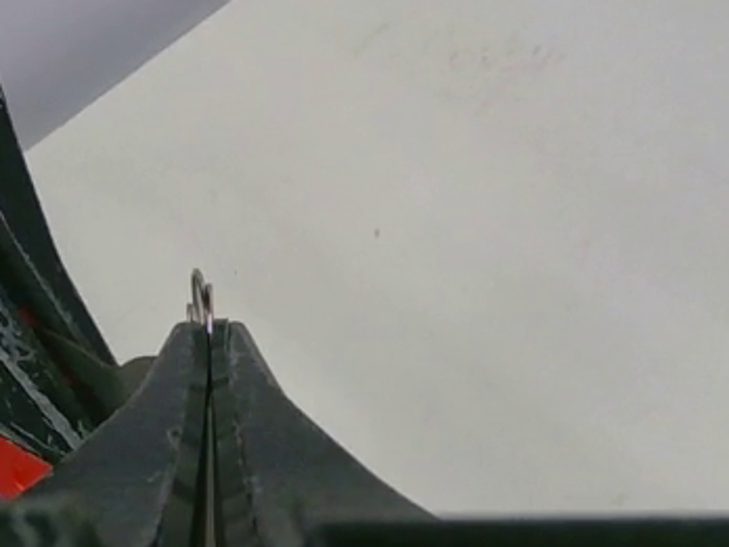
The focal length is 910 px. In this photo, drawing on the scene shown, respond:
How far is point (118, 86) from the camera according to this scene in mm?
760

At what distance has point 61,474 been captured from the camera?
83 millimetres

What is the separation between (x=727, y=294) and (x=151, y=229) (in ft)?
1.256

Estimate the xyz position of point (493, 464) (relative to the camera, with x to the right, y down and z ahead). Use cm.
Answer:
(6.9, 10.6, 52.8)

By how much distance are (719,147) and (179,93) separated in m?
0.408

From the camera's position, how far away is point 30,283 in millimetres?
175

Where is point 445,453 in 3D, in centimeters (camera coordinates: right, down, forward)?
(4.3, 10.2, 53.4)

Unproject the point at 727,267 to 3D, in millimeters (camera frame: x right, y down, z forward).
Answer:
(213, -5, 582)

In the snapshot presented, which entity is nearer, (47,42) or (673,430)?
(673,430)

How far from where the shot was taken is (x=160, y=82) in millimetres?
755

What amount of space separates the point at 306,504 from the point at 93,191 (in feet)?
2.148

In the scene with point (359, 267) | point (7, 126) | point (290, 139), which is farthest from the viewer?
point (290, 139)

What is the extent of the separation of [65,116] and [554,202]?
441 millimetres

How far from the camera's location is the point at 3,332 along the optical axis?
169 mm

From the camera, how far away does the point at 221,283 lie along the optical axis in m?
0.623

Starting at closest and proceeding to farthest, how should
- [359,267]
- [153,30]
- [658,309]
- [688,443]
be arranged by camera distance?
[688,443] < [658,309] < [359,267] < [153,30]

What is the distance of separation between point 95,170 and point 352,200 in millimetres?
217

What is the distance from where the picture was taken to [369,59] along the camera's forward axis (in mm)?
732

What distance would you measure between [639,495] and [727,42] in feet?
1.162

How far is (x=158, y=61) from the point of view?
30.40 inches

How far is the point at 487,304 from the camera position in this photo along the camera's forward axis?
1.929 ft

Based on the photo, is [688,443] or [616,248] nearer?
[688,443]

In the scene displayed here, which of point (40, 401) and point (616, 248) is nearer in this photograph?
point (40, 401)
